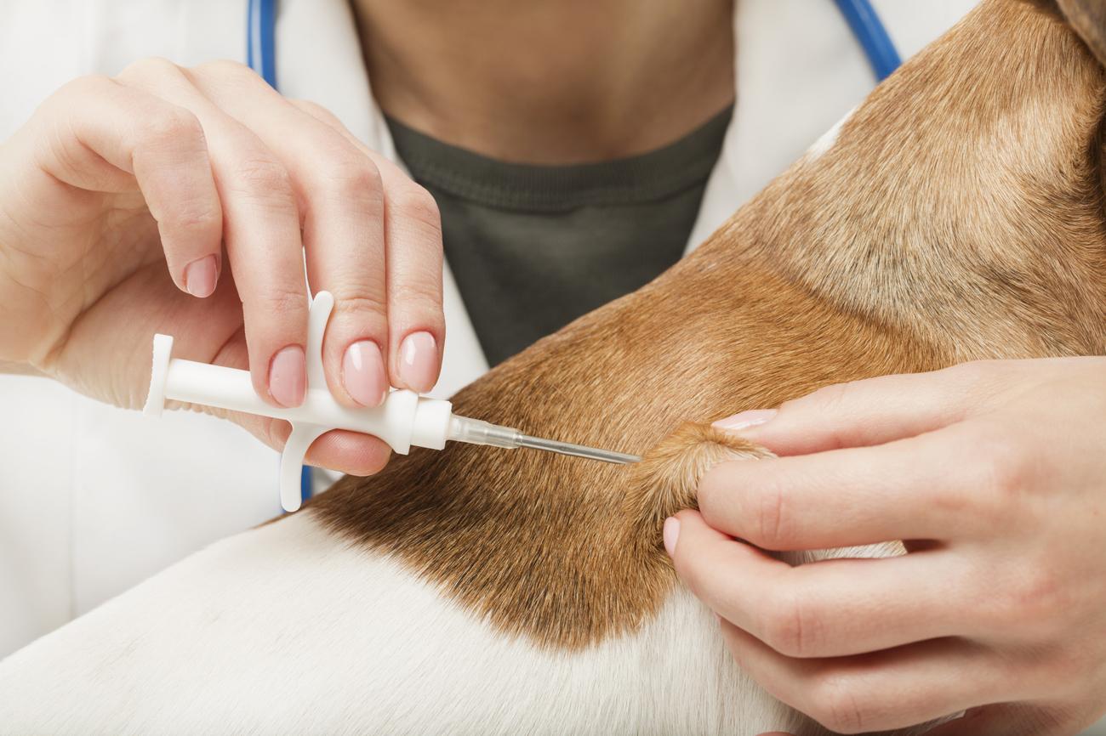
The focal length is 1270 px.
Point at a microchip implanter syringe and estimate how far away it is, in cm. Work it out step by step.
Location: (328, 416)
Edge pixels: (151, 376), (634, 460)
Span in the image = √((634 - 151)² + (460 - 376)²) = 490 px
Actual span ≈ 12.3 cm
Distance = focal length · actual span / span in the image = 1270 · 12.3 / 490 = 31.9 cm
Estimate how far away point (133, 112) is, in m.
0.32
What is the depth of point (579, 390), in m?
0.35
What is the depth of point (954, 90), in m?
0.37
